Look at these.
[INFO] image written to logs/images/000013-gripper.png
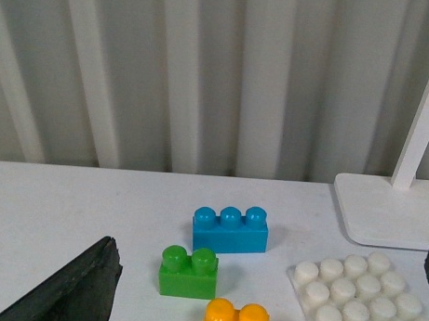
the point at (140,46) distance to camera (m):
0.62
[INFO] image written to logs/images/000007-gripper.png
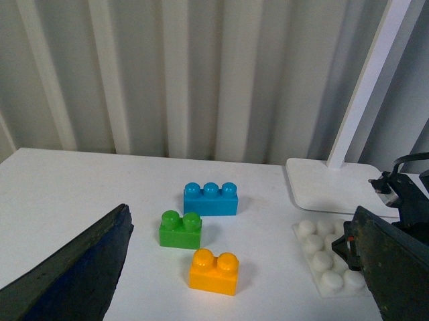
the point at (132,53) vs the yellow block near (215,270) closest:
yellow block near (215,270)
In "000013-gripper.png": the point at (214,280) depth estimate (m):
0.40
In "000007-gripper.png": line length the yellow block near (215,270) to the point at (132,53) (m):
0.48
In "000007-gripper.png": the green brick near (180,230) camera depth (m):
0.41
